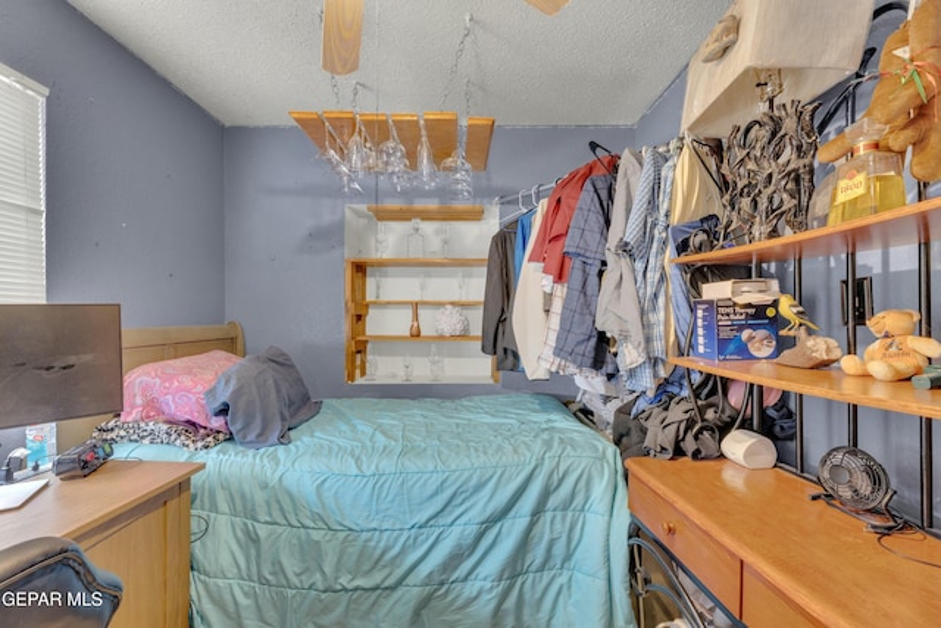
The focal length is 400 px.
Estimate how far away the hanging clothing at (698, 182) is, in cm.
138.9
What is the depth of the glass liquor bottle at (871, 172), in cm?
84.9
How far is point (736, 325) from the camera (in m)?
1.24
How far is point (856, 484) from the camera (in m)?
0.95
